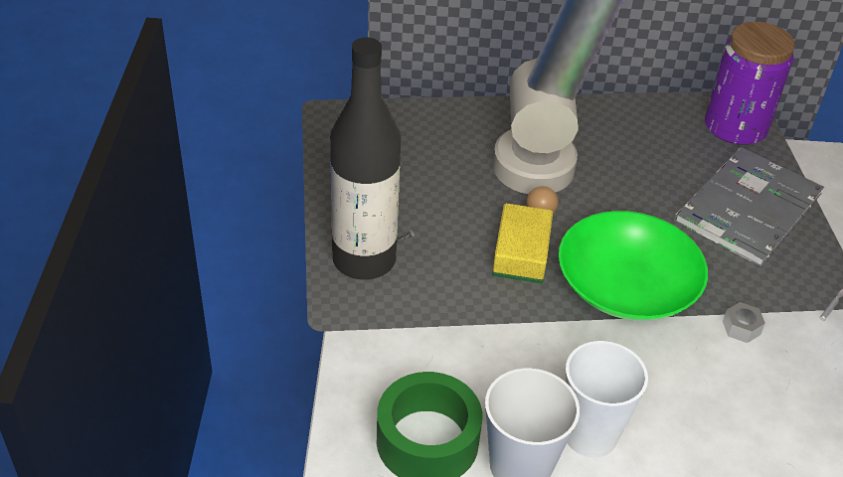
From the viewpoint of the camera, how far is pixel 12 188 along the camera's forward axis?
2.251 metres

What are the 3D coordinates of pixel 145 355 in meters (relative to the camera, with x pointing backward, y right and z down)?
(-1.450, -0.367, 0.156)

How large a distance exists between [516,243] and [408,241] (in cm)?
13.5

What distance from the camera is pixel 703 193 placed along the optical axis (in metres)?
1.390

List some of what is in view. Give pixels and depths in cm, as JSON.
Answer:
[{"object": "ball", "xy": [543, 199], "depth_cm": 133.3}]

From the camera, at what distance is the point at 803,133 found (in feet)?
6.298

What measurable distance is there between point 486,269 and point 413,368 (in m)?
0.174

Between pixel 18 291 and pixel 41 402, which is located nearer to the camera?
pixel 41 402

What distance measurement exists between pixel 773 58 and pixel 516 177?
0.360m

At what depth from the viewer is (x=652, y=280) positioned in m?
1.287

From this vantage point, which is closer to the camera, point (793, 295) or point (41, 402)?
point (41, 402)

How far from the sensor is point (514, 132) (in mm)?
1328

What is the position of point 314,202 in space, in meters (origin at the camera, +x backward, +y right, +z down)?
(-1.364, -0.134, -0.045)

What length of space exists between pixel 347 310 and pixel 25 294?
1043 mm

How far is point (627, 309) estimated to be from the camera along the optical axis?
4.108 ft

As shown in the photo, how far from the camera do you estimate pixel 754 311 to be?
4.057 ft

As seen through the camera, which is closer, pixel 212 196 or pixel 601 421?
pixel 601 421

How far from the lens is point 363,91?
111.0 centimetres
